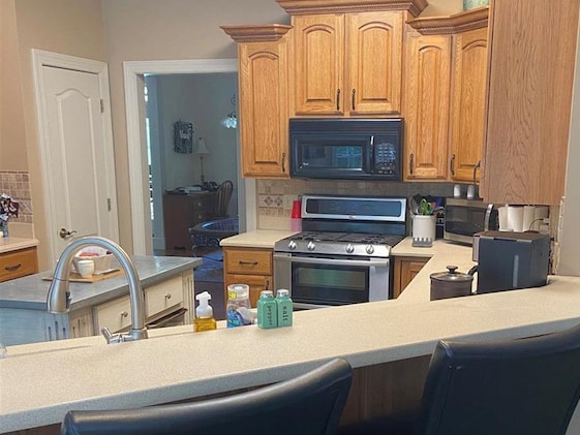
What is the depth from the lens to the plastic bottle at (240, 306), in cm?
166.3
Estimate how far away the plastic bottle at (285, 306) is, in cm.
155.7
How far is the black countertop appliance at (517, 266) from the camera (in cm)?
206.6
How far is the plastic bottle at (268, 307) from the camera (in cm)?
154.5
